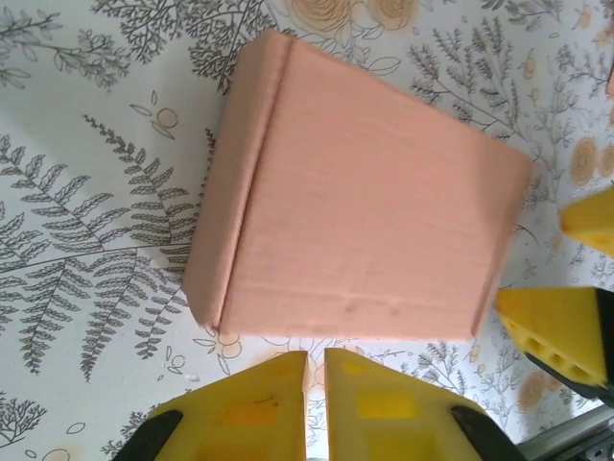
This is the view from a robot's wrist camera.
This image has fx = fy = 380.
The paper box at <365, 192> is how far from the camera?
The camera is 14 cm from the paper box at <365, 192>.
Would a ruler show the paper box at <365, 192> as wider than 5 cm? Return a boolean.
true
